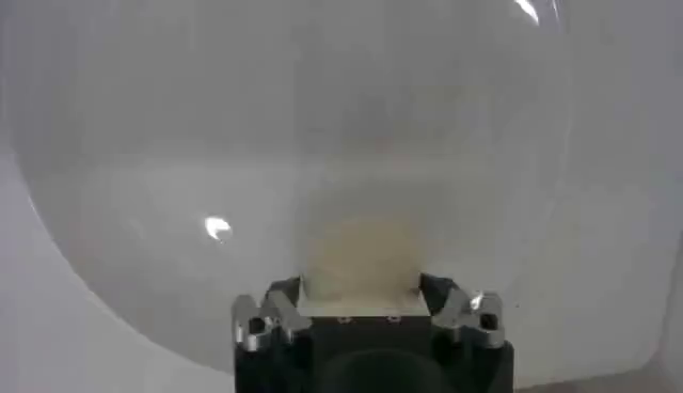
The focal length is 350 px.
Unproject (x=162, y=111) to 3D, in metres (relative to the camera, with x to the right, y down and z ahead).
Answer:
(-0.101, -0.050, 0.192)

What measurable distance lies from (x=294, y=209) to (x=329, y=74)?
8.3 cm

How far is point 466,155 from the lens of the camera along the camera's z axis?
0.226 m

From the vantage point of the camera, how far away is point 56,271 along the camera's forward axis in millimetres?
204

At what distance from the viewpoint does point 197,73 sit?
192 mm

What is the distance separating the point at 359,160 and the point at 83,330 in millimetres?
201

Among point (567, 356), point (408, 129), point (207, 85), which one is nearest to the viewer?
point (207, 85)

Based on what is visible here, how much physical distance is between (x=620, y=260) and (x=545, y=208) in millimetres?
91

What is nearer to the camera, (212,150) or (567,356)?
(212,150)

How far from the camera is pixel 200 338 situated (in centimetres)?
21.5

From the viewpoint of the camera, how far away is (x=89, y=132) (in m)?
0.184

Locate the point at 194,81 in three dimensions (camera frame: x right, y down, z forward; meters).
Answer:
(-0.083, -0.066, 0.192)

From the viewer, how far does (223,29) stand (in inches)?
7.44

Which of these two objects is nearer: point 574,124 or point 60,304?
point 60,304

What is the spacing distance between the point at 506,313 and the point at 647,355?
0.506 feet

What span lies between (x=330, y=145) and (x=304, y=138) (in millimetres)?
16

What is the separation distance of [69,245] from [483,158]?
251 mm

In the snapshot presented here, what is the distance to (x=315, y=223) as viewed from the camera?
21.9 cm

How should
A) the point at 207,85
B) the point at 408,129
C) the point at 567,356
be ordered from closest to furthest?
1. the point at 207,85
2. the point at 408,129
3. the point at 567,356

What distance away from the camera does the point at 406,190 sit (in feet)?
0.739

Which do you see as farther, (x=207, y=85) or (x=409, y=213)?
(x=409, y=213)

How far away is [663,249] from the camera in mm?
275

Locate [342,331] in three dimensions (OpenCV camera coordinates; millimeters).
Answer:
(-1, 47, 126)
